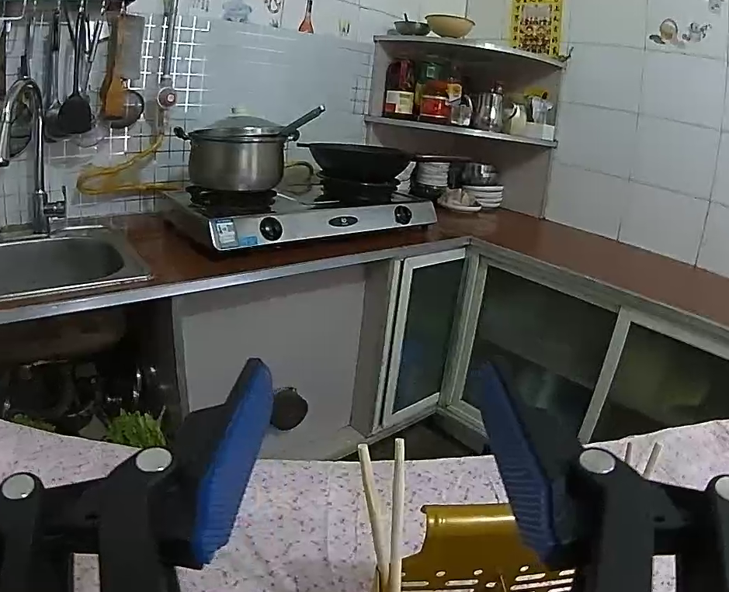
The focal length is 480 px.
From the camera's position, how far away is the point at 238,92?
1403 mm

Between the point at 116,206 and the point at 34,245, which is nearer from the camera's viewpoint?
the point at 34,245

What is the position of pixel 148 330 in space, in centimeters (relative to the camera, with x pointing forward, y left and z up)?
(104.7, 50.6, -8.8)

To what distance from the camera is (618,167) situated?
1.580 metres

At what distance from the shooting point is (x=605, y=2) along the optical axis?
142.5 centimetres

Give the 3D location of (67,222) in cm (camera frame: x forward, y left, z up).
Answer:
(113.2, 82.1, 18.5)

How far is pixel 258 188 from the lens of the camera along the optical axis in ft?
3.711

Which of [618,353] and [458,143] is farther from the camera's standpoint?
[458,143]

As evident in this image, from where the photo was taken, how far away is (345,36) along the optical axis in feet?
5.202

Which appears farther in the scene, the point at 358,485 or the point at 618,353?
the point at 618,353

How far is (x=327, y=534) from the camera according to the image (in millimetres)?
396

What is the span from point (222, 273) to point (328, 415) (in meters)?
0.657

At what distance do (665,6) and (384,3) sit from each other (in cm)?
110.5

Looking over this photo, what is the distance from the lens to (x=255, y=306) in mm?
1088

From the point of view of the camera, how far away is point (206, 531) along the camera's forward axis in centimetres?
7.3

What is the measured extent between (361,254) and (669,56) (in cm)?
133.8

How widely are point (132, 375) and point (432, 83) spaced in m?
1.452
